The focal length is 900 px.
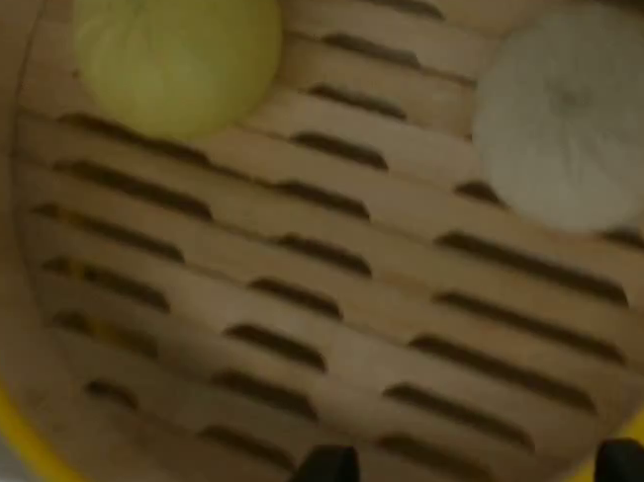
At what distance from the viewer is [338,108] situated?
26.0cm

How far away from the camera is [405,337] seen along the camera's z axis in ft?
0.81

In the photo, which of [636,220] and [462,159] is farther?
[462,159]

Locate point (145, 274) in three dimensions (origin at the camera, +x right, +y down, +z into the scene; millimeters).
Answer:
(-52, 10, 276)

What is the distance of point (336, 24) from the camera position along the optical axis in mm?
262

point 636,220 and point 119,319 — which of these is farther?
point 119,319

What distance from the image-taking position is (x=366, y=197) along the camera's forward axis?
0.836 feet

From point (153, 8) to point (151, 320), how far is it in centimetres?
9.1

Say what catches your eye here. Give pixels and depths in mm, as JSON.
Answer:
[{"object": "whitish bun", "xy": [584, 118], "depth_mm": 219}]

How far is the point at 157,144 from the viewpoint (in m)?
0.28

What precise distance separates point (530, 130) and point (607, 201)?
1.05 inches

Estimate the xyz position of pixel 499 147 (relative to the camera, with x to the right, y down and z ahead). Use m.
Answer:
(0.046, -0.024, 0.229)

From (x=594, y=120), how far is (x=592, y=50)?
0.064 ft

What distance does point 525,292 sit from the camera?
23.5cm

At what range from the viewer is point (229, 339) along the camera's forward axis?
0.27 m

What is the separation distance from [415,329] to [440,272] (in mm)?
17

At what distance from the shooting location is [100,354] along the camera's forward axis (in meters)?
0.28

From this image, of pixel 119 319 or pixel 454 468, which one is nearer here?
pixel 454 468
